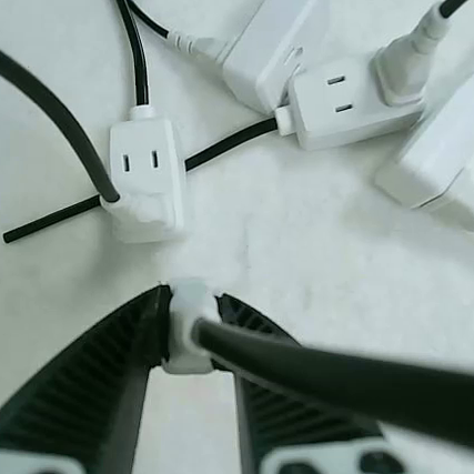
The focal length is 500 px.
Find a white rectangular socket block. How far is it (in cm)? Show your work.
Pixel: (336, 107)
Endpoints: (336, 59), (357, 140)
Apparent size = √((357 − 336)² + (140 − 59)²) = 84 px
True size ≈ 3.3 cm
Distance from the camera = focal length × true size / apparent size = 500 × 3.3 / 84 = 19.6 cm
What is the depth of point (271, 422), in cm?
8.7
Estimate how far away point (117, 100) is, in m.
0.236
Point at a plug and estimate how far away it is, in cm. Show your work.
Pixel: (147, 170)
Endpoints: (143, 106), (143, 242)
Apparent size = 242 − 106 = 136 px
True size ≈ 5.8 cm
Distance from the camera = focal length × true size / apparent size = 500 × 5.8 / 136 = 21.3 cm
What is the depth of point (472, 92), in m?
0.189
